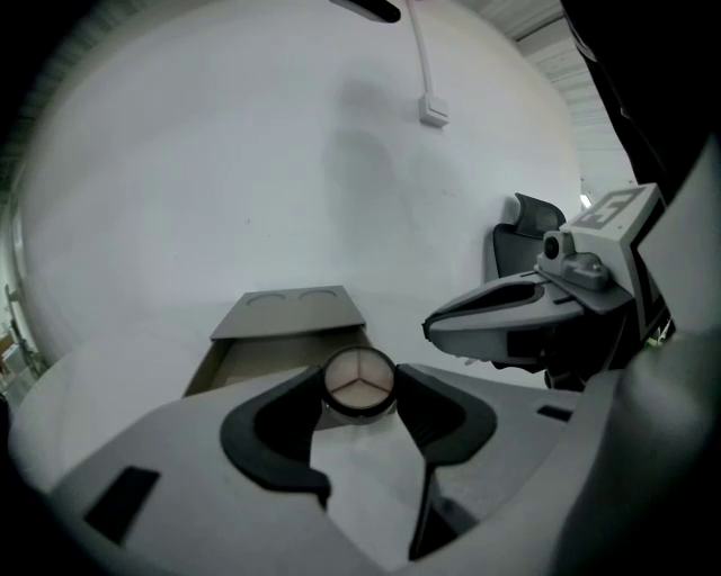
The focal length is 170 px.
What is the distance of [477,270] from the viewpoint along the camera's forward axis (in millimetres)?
586

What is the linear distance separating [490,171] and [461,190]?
20.7 cm

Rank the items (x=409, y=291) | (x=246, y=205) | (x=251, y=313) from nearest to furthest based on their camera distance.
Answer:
(x=251, y=313) → (x=246, y=205) → (x=409, y=291)

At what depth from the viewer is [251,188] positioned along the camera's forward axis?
35.6 cm

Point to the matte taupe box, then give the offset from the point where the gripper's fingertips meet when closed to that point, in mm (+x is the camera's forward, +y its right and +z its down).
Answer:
[288, 315], offset (175, -134, 0)

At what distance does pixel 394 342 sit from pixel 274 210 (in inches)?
18.71

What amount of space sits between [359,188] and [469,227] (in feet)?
1.352

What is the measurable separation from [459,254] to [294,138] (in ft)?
2.034

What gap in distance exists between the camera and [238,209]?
363 mm

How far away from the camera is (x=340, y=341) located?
287 millimetres

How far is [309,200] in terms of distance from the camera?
1.292ft

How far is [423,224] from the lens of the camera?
48.4 cm

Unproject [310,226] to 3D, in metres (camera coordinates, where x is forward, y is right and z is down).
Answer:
(0.411, -0.127, -0.151)

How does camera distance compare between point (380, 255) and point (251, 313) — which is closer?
point (251, 313)

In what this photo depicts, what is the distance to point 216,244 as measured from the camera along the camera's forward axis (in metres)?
0.372

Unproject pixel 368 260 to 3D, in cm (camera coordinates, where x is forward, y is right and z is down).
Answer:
(47.0, 2.5, -7.0)

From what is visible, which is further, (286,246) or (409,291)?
(409,291)

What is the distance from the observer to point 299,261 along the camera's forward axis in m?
0.427
